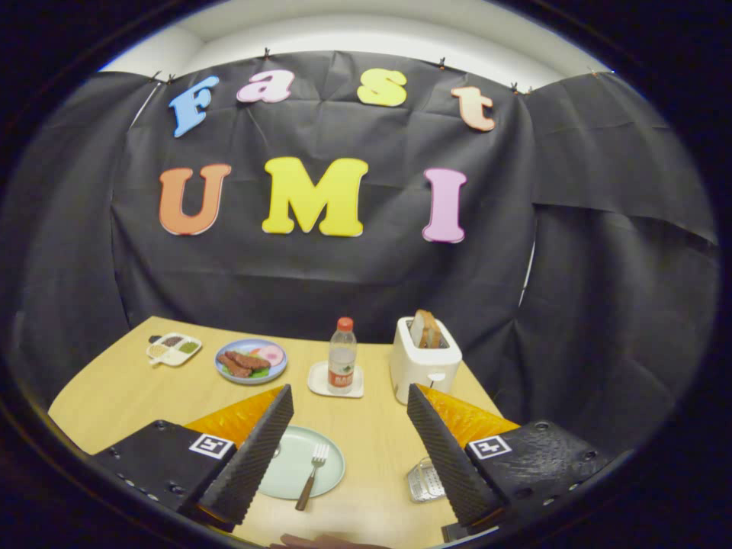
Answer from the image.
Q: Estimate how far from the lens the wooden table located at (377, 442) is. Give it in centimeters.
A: Estimated at 37.8 centimeters.
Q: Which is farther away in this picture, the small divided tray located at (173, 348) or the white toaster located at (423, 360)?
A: The small divided tray is the more distant one.
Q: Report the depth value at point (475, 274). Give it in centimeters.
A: Approximately 86.4 centimeters.
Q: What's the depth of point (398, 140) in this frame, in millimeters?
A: It's about 737 millimeters away.
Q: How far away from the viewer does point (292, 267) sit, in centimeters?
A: Roughly 80.1 centimeters.
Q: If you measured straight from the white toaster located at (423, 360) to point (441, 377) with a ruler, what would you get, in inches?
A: Around 2.3 inches.
